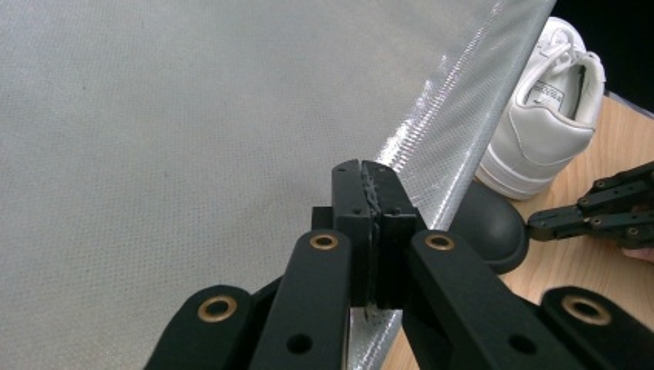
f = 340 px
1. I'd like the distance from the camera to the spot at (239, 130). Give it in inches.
about 5.7 in
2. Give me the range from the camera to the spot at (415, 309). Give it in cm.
about 7.6 cm
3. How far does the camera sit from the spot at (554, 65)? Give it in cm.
about 34.6 cm
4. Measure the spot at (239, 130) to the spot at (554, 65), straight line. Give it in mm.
about 355 mm
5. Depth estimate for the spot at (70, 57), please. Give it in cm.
about 13.5 cm
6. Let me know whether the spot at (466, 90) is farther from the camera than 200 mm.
no
